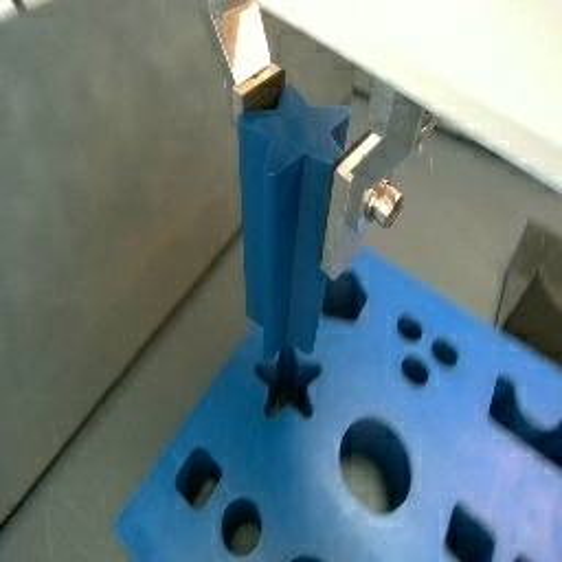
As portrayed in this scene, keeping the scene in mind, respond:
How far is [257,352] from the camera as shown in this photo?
0.24 m

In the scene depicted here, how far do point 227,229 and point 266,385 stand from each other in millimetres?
162

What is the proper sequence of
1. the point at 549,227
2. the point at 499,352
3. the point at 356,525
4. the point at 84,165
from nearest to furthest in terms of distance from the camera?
the point at 356,525 → the point at 499,352 → the point at 84,165 → the point at 549,227

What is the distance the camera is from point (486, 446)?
0.21m

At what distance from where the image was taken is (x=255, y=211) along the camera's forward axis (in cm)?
13.8

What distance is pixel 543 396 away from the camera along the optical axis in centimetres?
22.6

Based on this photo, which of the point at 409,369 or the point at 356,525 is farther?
the point at 409,369

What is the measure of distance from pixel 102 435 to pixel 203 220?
0.17 m

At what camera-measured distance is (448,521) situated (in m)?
0.19

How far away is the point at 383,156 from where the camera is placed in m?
0.11

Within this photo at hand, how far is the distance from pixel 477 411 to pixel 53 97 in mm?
344

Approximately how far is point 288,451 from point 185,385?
0.372 feet

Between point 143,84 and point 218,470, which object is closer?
point 218,470

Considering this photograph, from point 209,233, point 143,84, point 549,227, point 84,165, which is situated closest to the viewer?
point 84,165

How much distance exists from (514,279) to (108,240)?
0.37 m

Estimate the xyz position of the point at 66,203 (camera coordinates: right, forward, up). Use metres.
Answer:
(-0.158, 0.260, 0.046)

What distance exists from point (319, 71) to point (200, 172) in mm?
225

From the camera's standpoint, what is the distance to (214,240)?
1.138ft

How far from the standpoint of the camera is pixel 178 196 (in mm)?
322

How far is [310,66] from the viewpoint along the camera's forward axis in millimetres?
450

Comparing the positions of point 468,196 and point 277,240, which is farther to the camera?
point 468,196

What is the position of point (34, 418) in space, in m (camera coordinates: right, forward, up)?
(-0.170, 0.241, -0.072)

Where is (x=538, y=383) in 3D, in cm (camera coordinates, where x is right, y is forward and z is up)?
(17.9, 23.1, -5.1)
